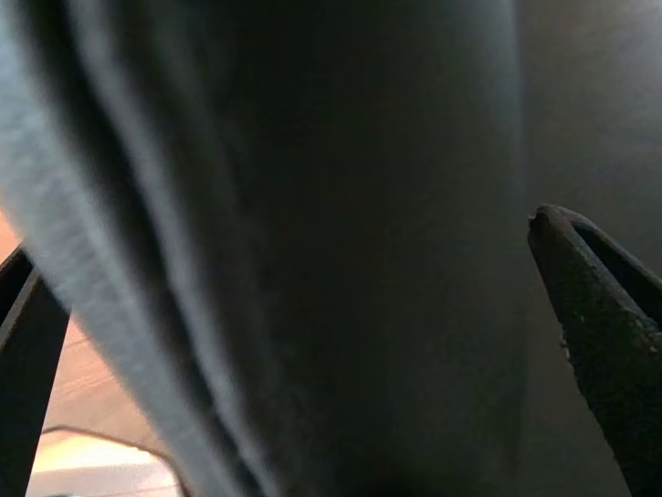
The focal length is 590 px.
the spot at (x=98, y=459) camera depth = 58 cm
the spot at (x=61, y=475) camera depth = 57 cm
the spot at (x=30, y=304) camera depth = 9 cm
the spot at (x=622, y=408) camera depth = 9 cm
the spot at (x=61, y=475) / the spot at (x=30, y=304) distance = 58 cm
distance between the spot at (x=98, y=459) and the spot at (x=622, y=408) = 60 cm
